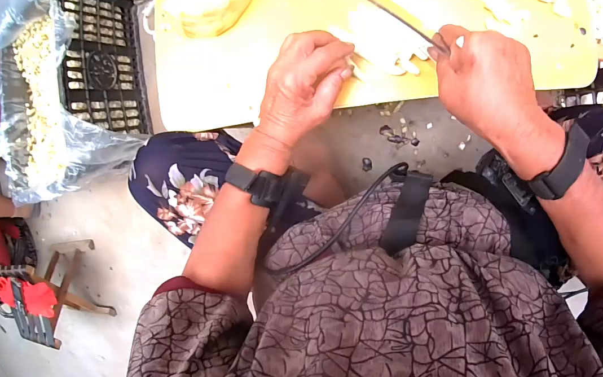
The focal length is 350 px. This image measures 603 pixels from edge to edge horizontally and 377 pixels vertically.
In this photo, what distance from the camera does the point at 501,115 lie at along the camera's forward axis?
214 mm

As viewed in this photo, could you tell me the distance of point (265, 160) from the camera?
354mm

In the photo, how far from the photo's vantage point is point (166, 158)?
38.2 cm

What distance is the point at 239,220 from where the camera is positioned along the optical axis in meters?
0.339

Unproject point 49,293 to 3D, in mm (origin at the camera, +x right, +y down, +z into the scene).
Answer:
(-732, 294, 763)

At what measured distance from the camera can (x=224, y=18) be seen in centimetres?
39.3

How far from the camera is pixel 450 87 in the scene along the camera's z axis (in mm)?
239

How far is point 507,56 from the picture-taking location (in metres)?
0.210

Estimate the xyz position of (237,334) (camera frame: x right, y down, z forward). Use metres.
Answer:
(-0.056, 0.122, 0.271)

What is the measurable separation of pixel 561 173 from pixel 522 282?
99mm

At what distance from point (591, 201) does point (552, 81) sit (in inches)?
8.14

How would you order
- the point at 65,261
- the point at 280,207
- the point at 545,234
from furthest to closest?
the point at 65,261
the point at 280,207
the point at 545,234

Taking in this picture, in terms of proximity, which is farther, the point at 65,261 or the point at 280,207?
the point at 65,261

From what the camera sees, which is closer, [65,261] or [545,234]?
[545,234]

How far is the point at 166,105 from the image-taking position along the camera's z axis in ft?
1.560

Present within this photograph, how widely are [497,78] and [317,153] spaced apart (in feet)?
1.683

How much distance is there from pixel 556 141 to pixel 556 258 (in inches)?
6.30

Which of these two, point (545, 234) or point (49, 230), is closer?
point (545, 234)

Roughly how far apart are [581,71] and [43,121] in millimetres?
1189

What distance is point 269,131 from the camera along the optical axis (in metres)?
0.359

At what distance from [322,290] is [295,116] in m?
0.175

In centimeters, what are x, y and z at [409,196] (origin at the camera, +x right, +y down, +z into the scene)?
(12.1, 1.0, 37.6)

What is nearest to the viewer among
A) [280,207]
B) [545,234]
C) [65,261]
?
[545,234]
